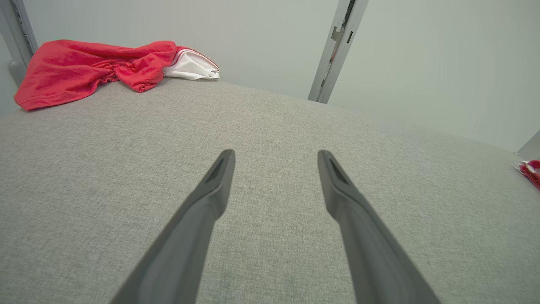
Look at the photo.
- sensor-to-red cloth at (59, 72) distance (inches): 11.0
